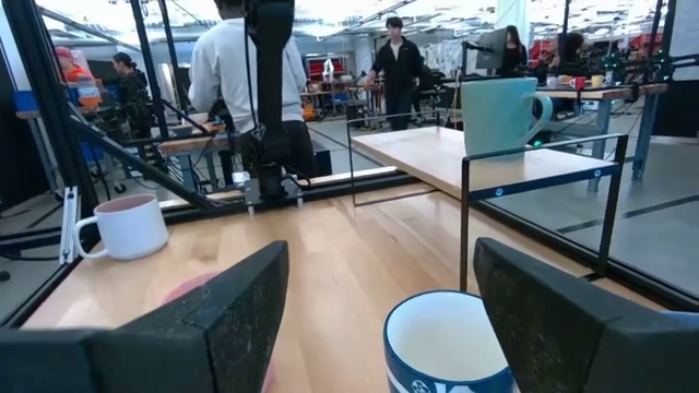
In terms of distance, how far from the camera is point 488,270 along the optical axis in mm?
97

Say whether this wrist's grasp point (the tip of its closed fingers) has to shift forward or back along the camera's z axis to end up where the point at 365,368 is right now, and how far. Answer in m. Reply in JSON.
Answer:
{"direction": "forward", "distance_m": 0.226}

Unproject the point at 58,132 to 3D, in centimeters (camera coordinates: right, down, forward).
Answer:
(-52.5, -11.3, 63.5)

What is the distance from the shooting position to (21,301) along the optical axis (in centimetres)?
50.2

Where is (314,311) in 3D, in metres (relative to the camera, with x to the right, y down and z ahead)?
(-0.042, 0.139, 0.424)

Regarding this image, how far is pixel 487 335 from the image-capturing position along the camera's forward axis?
8.52 inches

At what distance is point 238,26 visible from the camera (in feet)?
4.814

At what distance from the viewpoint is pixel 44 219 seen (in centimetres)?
286.7

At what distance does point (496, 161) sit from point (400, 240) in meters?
0.215

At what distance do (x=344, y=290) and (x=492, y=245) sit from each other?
15.12 inches

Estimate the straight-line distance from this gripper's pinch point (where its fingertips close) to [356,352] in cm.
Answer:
28.4

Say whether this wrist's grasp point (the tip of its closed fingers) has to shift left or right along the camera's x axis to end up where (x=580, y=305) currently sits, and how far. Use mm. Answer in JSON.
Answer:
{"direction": "right", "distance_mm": 32}

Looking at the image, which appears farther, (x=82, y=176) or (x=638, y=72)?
(x=638, y=72)

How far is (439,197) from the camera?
77.4cm

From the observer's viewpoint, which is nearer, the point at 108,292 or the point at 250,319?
the point at 250,319

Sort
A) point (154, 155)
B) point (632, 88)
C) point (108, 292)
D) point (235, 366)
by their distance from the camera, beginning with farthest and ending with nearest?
point (632, 88)
point (154, 155)
point (108, 292)
point (235, 366)

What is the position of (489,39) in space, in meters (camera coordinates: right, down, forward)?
(1.407, -1.551, 3.514)

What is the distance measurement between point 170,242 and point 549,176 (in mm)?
622

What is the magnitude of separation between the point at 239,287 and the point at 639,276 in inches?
19.54

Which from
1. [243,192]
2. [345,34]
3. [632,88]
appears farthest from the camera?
[345,34]

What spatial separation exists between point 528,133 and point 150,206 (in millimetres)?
594

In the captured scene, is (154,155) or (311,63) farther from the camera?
(311,63)

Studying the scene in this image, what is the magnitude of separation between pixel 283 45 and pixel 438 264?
472 mm

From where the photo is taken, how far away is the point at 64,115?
25.01 inches

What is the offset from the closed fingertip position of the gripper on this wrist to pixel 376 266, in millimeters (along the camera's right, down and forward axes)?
(29, 85, 405)

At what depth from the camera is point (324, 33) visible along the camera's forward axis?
14.989 ft

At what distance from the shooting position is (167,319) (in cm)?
6.0
